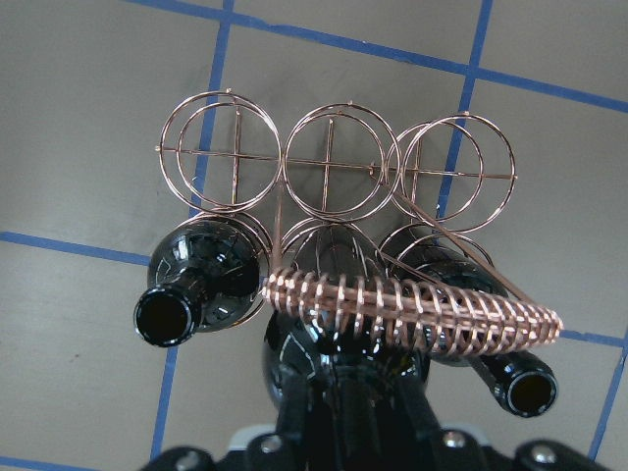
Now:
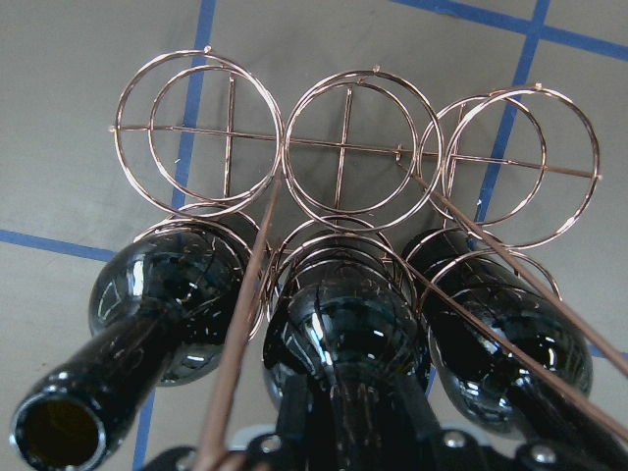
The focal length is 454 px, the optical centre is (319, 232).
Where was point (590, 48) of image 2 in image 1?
[515, 85]
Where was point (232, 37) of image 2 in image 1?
[238, 81]
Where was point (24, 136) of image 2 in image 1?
[68, 161]
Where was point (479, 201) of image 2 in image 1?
[437, 205]
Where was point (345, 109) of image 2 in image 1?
[328, 135]
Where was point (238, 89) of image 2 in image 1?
[244, 121]
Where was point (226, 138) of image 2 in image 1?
[233, 159]
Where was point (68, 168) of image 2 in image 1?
[104, 186]
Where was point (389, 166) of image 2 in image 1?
[364, 179]
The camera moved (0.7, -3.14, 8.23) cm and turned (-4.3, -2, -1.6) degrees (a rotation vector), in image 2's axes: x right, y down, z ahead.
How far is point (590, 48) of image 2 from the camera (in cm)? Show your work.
Same point in image 1: (515, 85)
Lens distortion: small
Without the rotation = (515, 85) rotated by (4.3, 2, 1.6) degrees = (545, 50)
Parallax in x = 545 - 590 = -45 px
Pixels from centre = 545 - 319 = 226 px
Depth = (focal length * move right - pixels from centre * move ahead) / parallax = (454 * 0.7 - 226 * 8.23) / (-45) = (317.8 - 1859.98) / (-45) = -1542.18 / (-45) = 34.3 cm
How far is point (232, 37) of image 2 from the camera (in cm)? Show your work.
Same point in image 1: (238, 81)
Lens distortion: small
Without the rotation = (238, 81) rotated by (4.3, 2, 1.6) degrees = (257, 41)
Parallax in x = 257 - 232 = 25 px
Pixels from centre = 257 - 319 = -62 px
Depth = (focal length * move right - pixels from centre * move ahead) / parallax = (454 * 0.7 - (-62) * 8.23) / 25 = (317.8 - (-510.26)) / 25 = 828.06 / 25 = 33.1 cm
